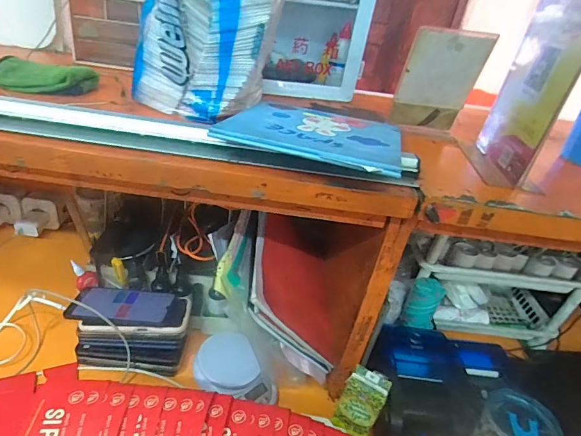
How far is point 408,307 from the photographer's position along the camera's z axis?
2.411 feet

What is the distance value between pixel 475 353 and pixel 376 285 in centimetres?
30.8

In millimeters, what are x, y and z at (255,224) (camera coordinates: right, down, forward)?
(-62, 11, 669)

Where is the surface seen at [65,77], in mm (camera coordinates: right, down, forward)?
(-304, -189, 497)

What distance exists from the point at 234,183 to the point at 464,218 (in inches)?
9.96

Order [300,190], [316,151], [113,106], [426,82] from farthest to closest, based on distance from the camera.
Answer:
[426,82] > [113,106] > [300,190] > [316,151]

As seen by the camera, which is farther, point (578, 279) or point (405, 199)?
point (578, 279)

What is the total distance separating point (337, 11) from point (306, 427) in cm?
65.0

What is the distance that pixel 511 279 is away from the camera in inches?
28.55

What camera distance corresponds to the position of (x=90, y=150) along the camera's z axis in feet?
1.344

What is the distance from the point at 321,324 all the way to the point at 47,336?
47.3 cm

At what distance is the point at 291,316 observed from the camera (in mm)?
591

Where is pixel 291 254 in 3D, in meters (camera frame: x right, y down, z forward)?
(0.000, 0.064, 0.678)

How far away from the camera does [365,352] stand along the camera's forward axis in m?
0.582

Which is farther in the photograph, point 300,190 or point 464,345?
point 464,345

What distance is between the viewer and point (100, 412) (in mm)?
426

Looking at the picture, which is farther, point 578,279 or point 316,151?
point 578,279

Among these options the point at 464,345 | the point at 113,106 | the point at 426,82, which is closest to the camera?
the point at 113,106

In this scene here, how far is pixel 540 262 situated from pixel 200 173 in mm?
641

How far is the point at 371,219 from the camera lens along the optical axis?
47.3 cm

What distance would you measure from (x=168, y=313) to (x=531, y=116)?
0.560 meters

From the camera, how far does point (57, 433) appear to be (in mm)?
399

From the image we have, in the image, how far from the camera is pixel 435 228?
476 millimetres
